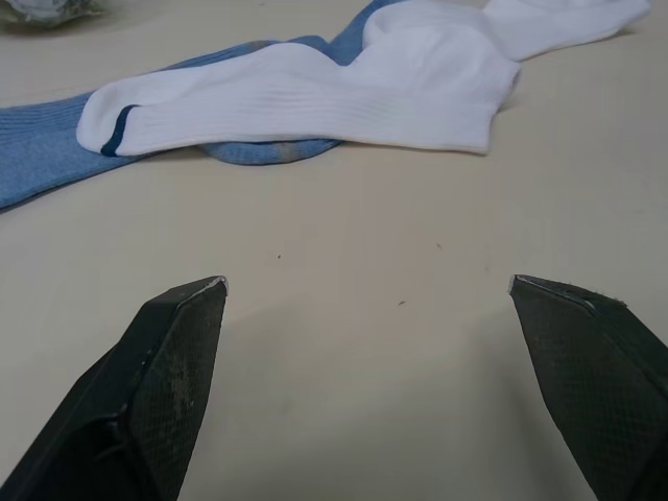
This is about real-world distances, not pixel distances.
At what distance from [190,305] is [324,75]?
17.4 centimetres

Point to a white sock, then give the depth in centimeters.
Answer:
(313, 99), 19.7 centimeters

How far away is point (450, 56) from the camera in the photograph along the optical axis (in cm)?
22.5

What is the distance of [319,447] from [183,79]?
0.20 meters

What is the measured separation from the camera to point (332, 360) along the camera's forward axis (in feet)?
0.35

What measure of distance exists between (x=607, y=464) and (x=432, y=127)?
0.498 ft

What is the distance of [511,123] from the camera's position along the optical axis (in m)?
0.19

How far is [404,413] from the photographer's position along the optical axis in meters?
0.10

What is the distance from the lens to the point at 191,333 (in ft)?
0.25

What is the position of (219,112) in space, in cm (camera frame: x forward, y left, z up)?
(19.0, 5.3, 6.3)

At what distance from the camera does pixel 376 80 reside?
0.706ft

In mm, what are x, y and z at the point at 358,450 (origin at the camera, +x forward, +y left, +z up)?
(93, -5, -46)

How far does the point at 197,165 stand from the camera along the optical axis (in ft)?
0.58

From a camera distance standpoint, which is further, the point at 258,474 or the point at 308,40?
the point at 308,40

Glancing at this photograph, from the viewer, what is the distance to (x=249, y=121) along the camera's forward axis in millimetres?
185

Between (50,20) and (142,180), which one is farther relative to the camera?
(50,20)

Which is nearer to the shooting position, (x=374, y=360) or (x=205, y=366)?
(x=205, y=366)

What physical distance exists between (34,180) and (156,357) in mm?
147
